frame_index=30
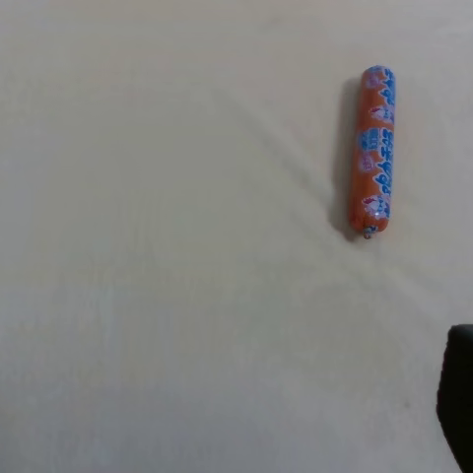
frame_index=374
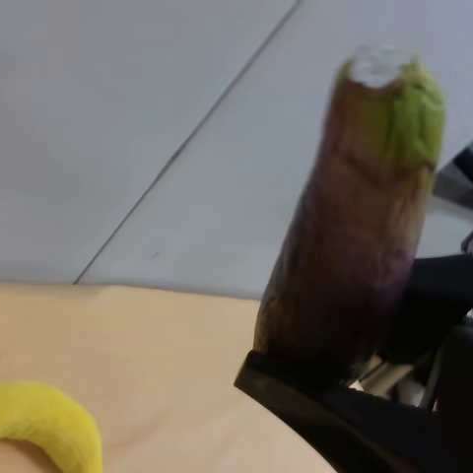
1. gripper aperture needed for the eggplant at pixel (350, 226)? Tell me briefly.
Best guess: 3.3 centimeters.
